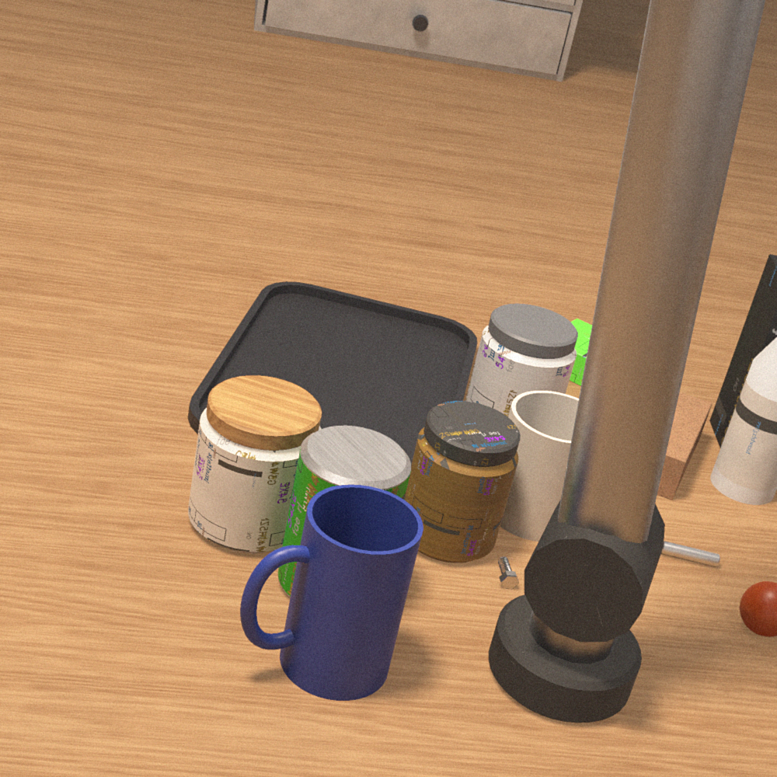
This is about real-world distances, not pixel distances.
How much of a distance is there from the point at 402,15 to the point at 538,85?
0.26m

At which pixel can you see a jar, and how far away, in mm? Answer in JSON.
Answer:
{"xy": [462, 479], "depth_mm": 901}

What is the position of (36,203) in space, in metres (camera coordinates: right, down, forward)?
(-0.373, -0.196, 1.364)

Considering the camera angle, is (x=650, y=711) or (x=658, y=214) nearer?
(x=658, y=214)

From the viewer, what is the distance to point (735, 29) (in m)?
0.64

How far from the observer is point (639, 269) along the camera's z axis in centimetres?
69.5

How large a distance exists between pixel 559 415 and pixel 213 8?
144.7cm

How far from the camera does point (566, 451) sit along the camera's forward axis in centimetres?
94.8

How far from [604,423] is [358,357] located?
0.48 meters

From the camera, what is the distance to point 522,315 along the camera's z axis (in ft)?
3.63

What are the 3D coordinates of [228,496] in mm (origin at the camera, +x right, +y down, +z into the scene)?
(-110, 74, 880)

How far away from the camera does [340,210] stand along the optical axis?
4.952 ft

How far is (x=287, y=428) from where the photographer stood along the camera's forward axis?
2.842ft

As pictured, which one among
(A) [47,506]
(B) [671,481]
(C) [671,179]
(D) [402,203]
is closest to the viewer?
(C) [671,179]

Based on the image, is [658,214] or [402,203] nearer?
[658,214]

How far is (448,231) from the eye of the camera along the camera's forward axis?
1.52 metres

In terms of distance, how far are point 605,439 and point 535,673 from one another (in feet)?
0.54

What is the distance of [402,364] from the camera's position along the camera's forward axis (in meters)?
1.20
